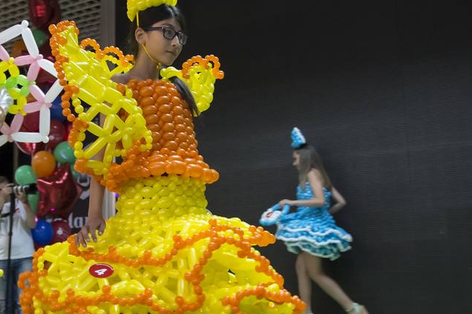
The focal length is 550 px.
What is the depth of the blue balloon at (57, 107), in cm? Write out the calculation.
Opposite edges: (59, 94), (66, 121)
Real size ≈ 27.5 cm
Size in pixels = sqrt((66 - 59)^2 + (121 - 94)^2) = 28 px
Depth = focal length * real size / size in pixels = 550 * 27.5 / 28 = 540.2 cm
